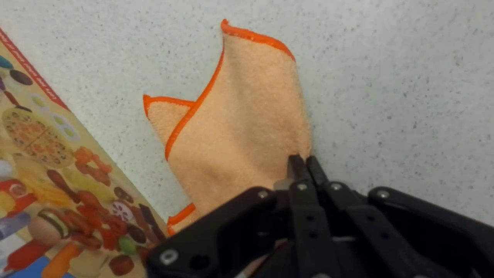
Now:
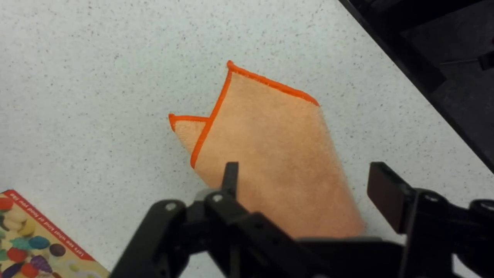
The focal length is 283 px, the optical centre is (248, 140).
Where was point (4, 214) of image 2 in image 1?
out of view
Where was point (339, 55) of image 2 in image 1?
out of view
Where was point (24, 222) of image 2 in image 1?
out of view
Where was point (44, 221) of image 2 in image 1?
[15, 50]
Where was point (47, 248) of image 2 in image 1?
[7, 70]
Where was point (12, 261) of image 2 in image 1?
out of view
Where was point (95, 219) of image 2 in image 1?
[75, 53]
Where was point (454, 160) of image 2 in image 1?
out of view
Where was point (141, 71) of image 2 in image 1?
out of view
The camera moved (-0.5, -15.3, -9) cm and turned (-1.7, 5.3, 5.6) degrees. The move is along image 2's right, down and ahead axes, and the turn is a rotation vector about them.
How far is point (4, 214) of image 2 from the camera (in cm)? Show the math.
Match in image 1: out of view, so can't triangulate
Depth ~ 28.7 cm
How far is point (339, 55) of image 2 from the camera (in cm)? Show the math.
Match in image 1: out of view, so can't triangulate
Depth ~ 25.3 cm
